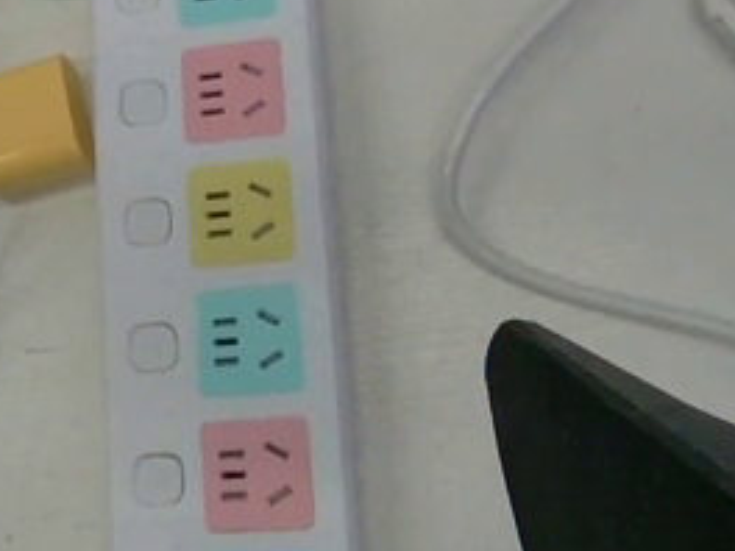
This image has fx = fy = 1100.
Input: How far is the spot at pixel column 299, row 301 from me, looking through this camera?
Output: I'd say 34.8 cm.
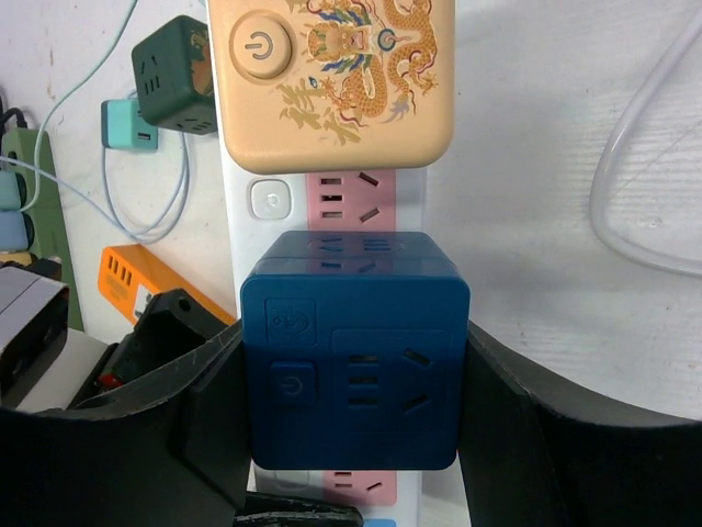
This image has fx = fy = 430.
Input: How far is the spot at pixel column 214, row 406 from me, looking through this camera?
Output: I'd say 9.4 cm.
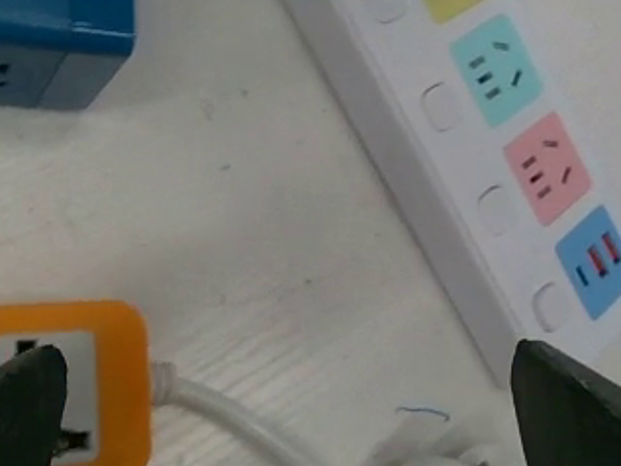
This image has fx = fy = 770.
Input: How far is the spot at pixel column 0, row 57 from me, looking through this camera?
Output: I'd say 18.3 cm.
